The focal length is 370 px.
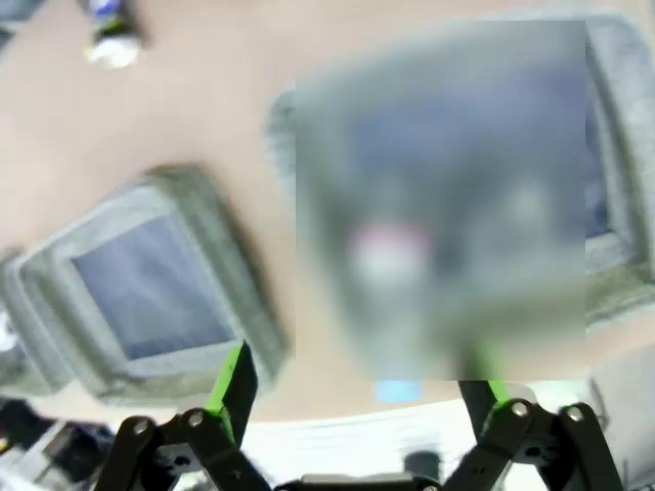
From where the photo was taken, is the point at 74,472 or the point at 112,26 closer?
the point at 112,26

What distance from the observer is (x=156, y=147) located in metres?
0.330

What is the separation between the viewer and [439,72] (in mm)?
255

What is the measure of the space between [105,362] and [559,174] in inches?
22.28

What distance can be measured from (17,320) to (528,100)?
0.643 meters

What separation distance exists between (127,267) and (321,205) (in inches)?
9.89

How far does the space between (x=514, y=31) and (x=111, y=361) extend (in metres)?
0.567

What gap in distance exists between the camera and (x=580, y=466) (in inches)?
2.59

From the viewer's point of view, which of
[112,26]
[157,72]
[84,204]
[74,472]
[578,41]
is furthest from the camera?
[74,472]

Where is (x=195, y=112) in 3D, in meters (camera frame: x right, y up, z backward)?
(-0.116, 0.129, -0.310)

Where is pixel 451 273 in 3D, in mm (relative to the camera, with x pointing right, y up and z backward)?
(113, -16, -321)

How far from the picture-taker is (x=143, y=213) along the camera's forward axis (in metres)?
0.353

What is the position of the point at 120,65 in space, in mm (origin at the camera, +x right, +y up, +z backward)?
(-203, 188, -302)

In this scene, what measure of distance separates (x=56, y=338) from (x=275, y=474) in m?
0.558

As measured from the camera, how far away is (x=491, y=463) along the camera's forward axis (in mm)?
72

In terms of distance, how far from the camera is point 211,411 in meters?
0.101

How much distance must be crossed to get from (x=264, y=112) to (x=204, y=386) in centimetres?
30.2

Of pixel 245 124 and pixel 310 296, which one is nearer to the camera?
pixel 245 124

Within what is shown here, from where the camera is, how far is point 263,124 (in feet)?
1.000

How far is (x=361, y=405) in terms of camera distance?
412 millimetres

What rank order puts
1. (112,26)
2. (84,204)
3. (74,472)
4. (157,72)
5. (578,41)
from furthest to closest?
(74,472)
(84,204)
(157,72)
(112,26)
(578,41)

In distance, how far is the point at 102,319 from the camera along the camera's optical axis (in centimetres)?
43.2

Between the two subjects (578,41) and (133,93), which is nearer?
(578,41)
